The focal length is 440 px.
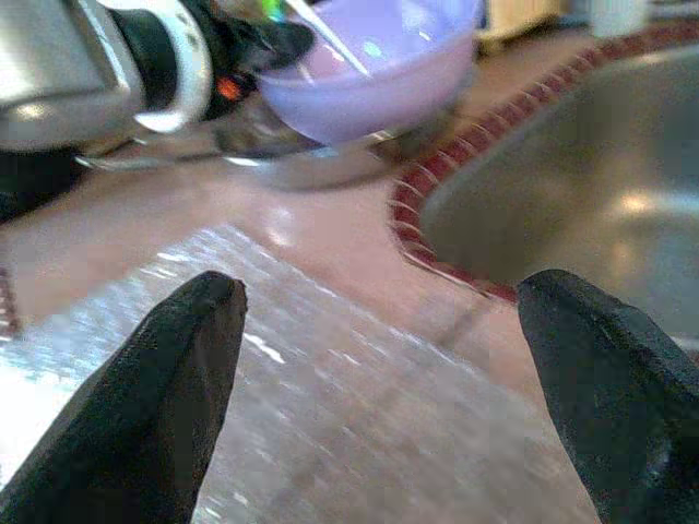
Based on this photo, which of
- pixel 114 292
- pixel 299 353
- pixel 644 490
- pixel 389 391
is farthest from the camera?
pixel 114 292

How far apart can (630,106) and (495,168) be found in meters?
0.15

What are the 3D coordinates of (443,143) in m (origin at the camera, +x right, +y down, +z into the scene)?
(0.059, -0.070, 0.274)

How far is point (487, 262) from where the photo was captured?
0.30 m

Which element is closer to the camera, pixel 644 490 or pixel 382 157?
pixel 644 490

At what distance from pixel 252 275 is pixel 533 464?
13.9 cm

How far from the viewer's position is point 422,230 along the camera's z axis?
220 mm

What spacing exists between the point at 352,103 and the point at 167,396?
19.4cm

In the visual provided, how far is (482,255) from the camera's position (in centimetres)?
29.1

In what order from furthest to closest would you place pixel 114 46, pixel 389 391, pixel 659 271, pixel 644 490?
pixel 659 271 → pixel 114 46 → pixel 389 391 → pixel 644 490

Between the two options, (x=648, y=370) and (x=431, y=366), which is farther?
(x=431, y=366)

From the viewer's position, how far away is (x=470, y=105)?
0.32 metres

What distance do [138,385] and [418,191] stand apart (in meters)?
0.20

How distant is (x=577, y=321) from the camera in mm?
77

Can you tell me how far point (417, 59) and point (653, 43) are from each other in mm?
240

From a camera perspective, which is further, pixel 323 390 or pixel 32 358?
pixel 32 358

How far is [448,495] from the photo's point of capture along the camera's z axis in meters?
0.10

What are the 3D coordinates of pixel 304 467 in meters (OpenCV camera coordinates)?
(-0.012, 0.056, 0.116)

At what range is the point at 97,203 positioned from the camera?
0.36m

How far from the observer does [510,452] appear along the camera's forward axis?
0.347 feet

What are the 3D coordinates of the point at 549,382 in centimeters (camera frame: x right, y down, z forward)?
(4.0, 2.5, 8.7)

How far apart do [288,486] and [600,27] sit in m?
0.41

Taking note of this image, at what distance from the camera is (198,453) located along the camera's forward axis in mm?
71
